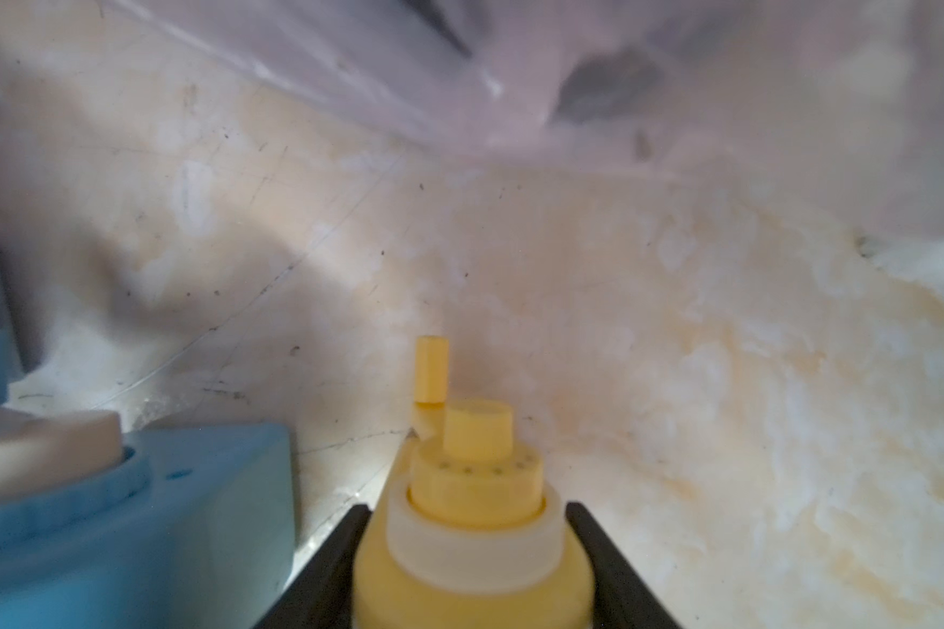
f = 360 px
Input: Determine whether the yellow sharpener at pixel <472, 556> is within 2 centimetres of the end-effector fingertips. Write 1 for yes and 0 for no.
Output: 0
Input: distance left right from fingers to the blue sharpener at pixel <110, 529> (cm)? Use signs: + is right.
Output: -6.3
